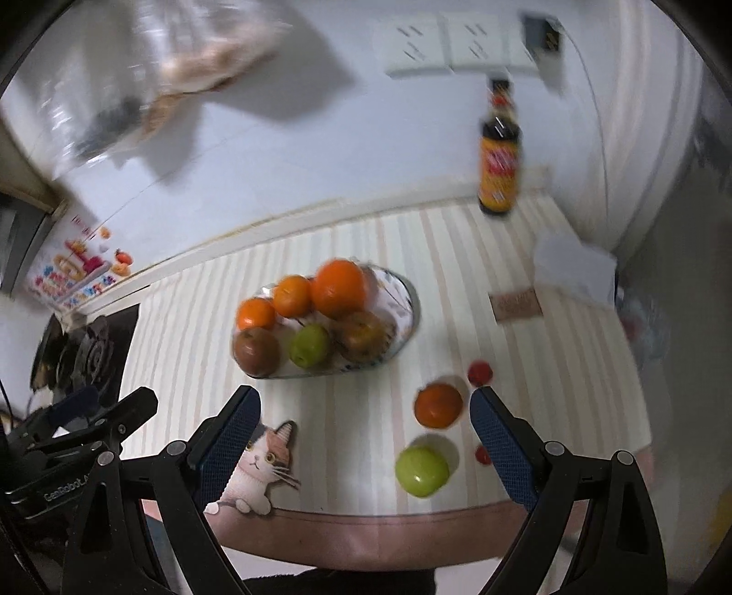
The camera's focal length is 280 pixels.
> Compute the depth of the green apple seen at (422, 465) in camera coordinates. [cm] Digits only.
25.4
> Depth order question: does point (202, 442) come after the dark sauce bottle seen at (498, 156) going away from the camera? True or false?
False
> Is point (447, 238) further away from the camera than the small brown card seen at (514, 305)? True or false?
True
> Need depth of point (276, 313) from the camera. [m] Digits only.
0.409
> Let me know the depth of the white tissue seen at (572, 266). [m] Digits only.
0.339
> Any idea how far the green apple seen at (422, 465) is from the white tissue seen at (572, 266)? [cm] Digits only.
34.7
